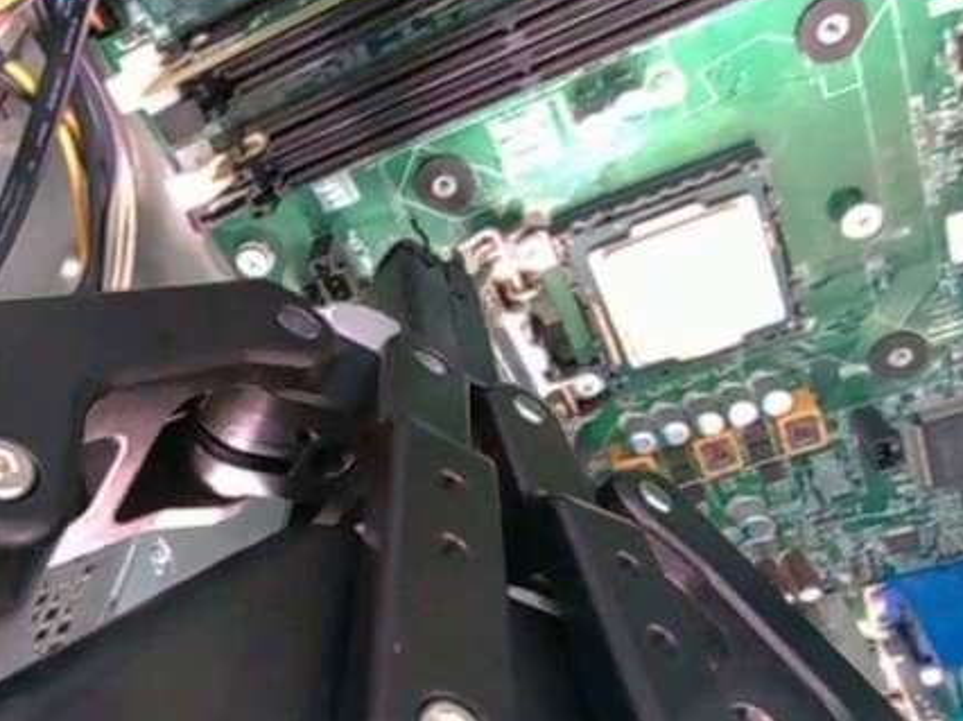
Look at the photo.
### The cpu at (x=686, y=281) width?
I'd put it at 3.5 cm.

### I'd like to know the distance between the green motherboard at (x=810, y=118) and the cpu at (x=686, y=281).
I get 3.8 cm.

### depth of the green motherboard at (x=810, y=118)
It's about 16.9 cm away.

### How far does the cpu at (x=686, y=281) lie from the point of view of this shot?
About 18.2 cm.

